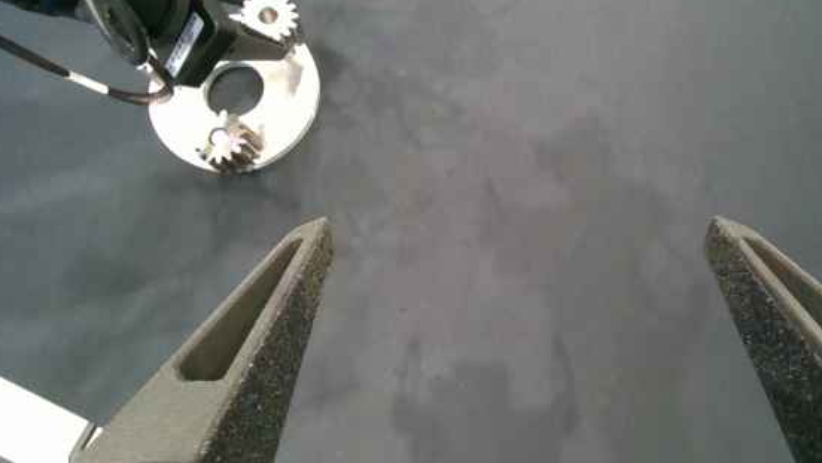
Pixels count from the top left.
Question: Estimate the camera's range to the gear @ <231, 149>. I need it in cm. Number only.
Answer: 35.9

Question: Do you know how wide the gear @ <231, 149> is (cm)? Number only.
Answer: 3.6

